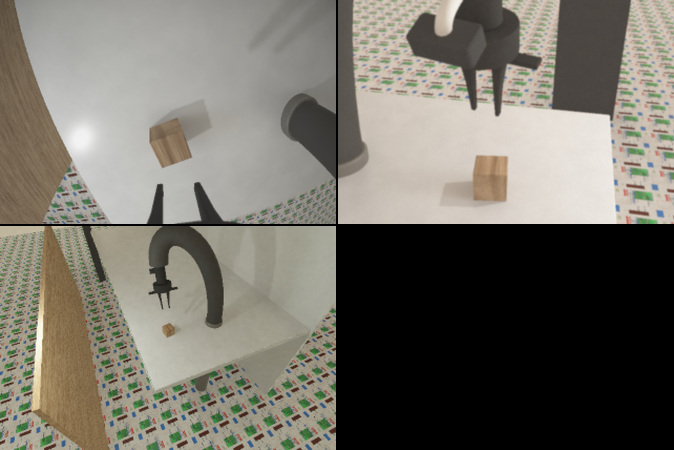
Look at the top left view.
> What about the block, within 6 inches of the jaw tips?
Yes
